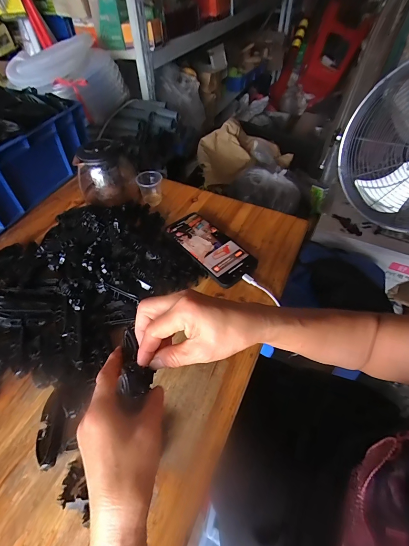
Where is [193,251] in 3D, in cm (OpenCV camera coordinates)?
(-1.8, -3.6, 45.3)

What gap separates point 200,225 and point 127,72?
1.034 meters

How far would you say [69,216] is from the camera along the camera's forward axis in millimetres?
487

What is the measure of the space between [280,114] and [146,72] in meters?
1.478

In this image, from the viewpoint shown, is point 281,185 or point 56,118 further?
point 281,185

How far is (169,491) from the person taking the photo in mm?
268

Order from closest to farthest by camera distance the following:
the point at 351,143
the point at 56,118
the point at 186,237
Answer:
the point at 186,237 < the point at 56,118 < the point at 351,143

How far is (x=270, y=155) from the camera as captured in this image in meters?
1.081

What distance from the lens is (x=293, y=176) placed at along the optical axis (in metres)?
0.966

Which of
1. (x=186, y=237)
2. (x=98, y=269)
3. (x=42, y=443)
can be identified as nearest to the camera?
(x=42, y=443)

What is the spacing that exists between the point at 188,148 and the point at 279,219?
0.850 metres

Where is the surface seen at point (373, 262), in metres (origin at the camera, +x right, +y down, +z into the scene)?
(0.495, -0.030, 0.797)

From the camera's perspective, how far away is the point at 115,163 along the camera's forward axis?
50.3 centimetres

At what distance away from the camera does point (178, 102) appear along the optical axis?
47.72 inches

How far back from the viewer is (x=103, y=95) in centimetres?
96.8

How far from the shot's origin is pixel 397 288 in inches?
33.81

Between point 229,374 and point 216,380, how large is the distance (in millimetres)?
16

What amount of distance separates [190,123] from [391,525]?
140.8 centimetres

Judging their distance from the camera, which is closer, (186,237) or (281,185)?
(186,237)

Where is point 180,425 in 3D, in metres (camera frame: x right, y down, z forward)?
(-0.027, 0.171, 0.306)

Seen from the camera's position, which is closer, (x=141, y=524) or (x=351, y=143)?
(x=141, y=524)

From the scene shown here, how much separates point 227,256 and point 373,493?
32.1 centimetres

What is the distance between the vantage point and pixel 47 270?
1.357ft
